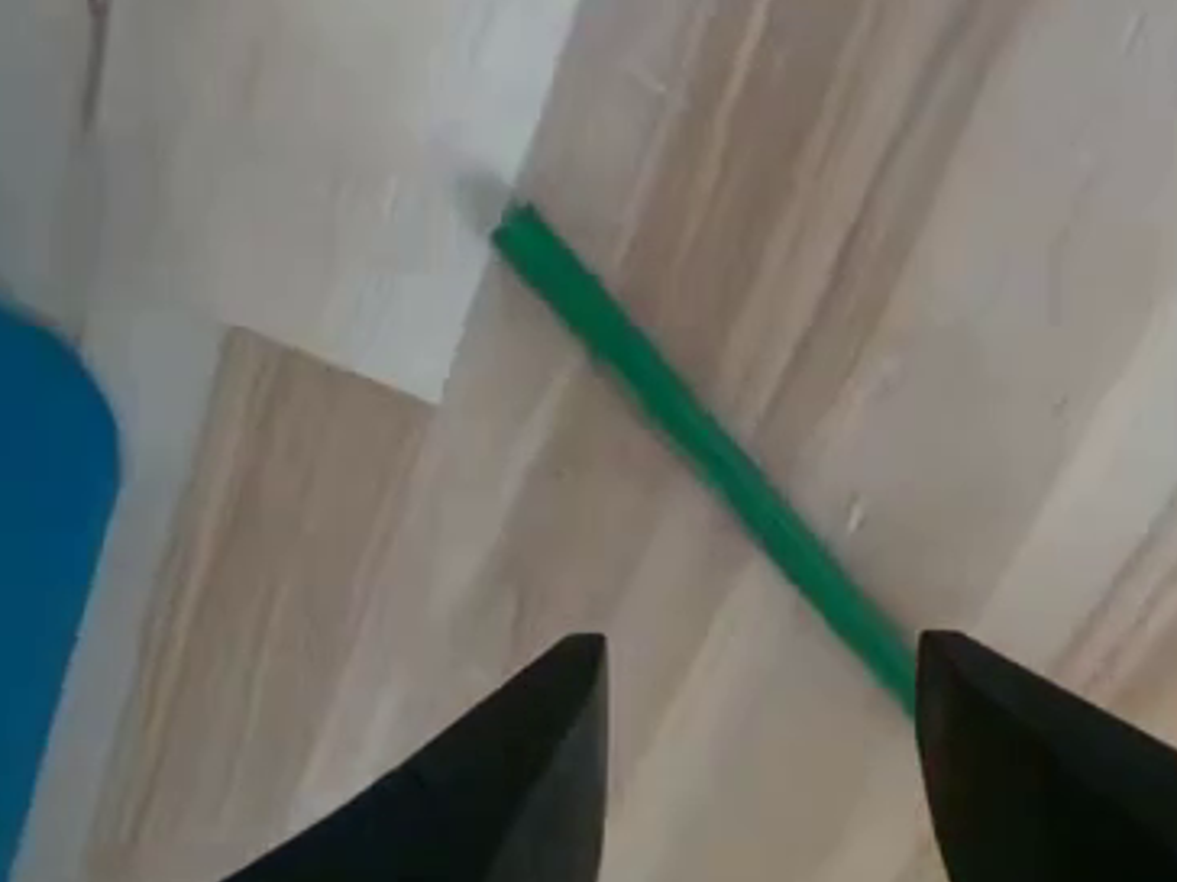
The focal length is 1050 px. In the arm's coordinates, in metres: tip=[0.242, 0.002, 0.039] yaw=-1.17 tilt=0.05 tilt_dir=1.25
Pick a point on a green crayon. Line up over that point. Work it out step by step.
Green crayon: at (696, 453)
Spot straight below the gripper: (759, 511)
Error right in the image ≈ -0.009 m
Error up in the image ≈ 0.009 m
Image right, in the arm's axes = (cos(yaw), sin(yaw)) = (cos(-1.17), sin(-1.17)) = (0.390, -0.921)
Image up, in the arm's axes = (-sin(yaw), cos(yaw)) = (0.921, 0.390)
Move = error right · image right + error up · image up = -0.009 · (0.390, -0.921) + 0.009 · (0.921, 0.390) = (0.005, 0.012) m
Target = tip + move = (0.242, 0.002) + (0.005, 0.012) = (0.247, 0.014) m
Distance to move = √(0.005² + 0.012²) = 0.013 m
Lined up already (within 0.02 m)? 0.013 < 0.02, so yes
